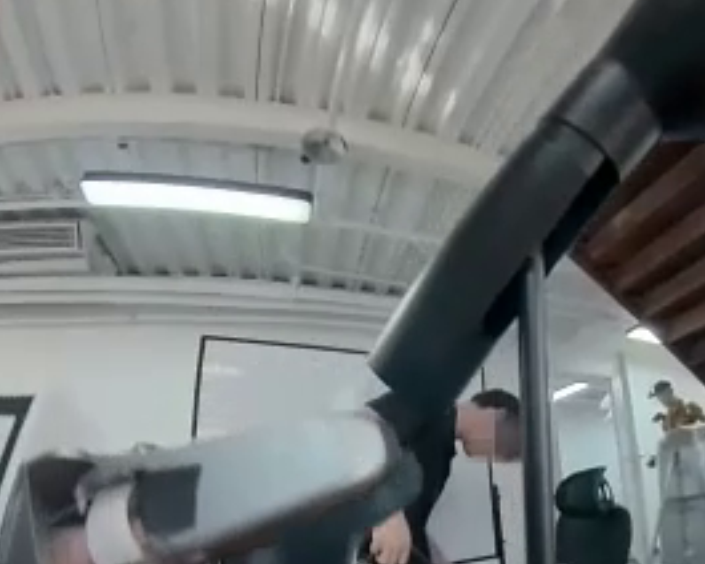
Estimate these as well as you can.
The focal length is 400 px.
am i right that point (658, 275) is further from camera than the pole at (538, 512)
yes

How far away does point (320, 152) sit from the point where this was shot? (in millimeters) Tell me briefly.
Point (320, 152) has a depth from the camera of 1942 millimeters.

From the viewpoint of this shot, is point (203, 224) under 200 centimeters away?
no

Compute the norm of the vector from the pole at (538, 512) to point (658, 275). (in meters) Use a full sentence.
In the real scene, the pole at (538, 512) and point (658, 275) are separated by 2.633 meters, point to point.

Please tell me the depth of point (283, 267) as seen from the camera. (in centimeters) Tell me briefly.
From the lens, point (283, 267) is about 343.7 centimeters away.

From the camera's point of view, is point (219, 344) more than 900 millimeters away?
yes

